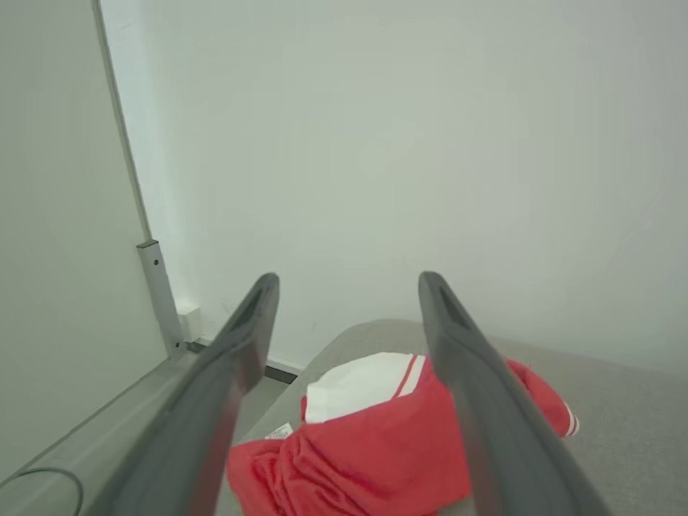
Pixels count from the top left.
> What is the Euclidean distance between the point at (188, 36) and the point at (242, 482)?
a) 175.2 cm
b) 80.0 cm
b
> Depth of the point at (211, 317) from the viewer?
a) 155.5 cm
b) 89.9 cm
b
> Determine the distance from the point at (497, 406) to the point at (211, 317).
a) 20.9 cm
b) 92.1 cm
c) 43.8 cm
d) 9.9 cm
b
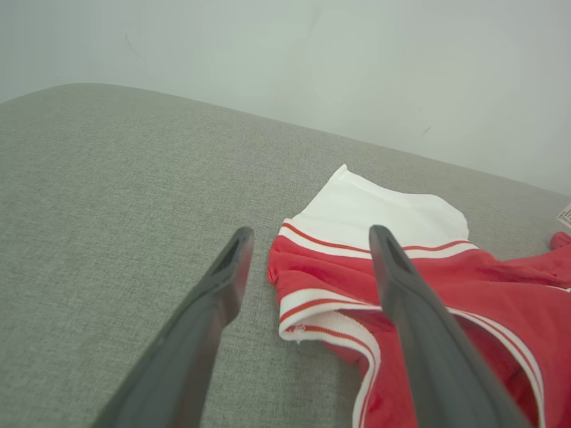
> What is the Euclidean distance between the point at (46, 165) and the point at (536, 116)?
a) 38.2 cm
b) 76.8 cm
b
> Depth of the point at (536, 116) from the viewer?
a) 53.0 cm
b) 74.6 cm
c) 26.7 cm
d) 37.6 cm
a
> Determine the distance from the point at (289, 226) to the point at (344, 179).
a) 2.7 cm
b) 10.5 cm
c) 20.6 cm
d) 5.4 cm
b
